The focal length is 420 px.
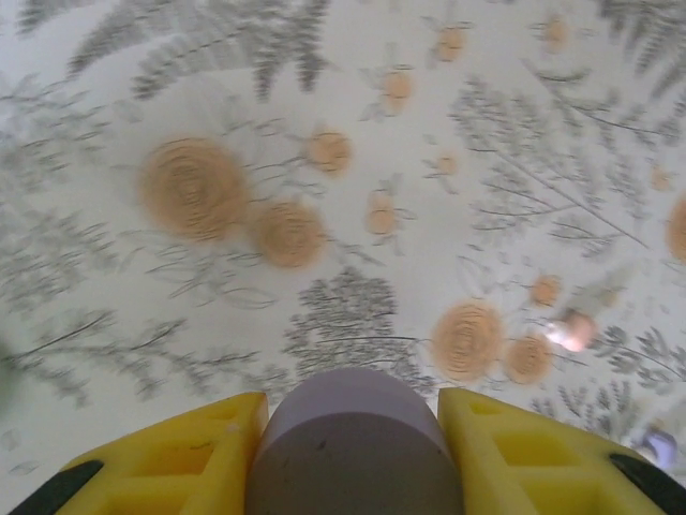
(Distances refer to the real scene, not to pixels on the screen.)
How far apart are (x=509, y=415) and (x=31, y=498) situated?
0.073m

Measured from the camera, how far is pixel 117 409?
16.2cm

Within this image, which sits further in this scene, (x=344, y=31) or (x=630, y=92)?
(x=630, y=92)

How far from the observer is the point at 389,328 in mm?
197

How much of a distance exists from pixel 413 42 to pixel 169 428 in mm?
182

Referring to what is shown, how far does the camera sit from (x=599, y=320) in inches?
9.49

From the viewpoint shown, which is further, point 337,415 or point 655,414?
point 655,414

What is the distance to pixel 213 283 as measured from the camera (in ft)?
0.556

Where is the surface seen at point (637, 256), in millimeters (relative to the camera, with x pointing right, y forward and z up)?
(173, 246, 1)

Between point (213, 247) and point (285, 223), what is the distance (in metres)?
0.031

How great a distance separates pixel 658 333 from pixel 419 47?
22.7 centimetres

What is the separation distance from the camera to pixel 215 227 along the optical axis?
0.168 metres

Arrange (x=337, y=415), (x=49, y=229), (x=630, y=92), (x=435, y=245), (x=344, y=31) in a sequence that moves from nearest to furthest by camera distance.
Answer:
(x=337, y=415) < (x=49, y=229) < (x=344, y=31) < (x=435, y=245) < (x=630, y=92)

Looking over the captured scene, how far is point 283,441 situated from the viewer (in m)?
0.070

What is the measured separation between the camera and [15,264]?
0.147 m

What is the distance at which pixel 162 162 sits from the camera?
0.159 metres

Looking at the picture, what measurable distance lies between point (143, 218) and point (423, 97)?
0.432 ft

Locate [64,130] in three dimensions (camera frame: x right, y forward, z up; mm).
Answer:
(-101, 148, 46)

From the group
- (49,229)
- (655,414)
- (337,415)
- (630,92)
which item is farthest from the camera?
(655,414)

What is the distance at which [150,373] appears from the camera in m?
0.165

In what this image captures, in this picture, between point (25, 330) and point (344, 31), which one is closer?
point (25, 330)

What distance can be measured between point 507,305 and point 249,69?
6.58 inches

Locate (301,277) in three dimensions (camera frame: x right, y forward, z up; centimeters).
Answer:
(-1.9, 18.1, -0.8)
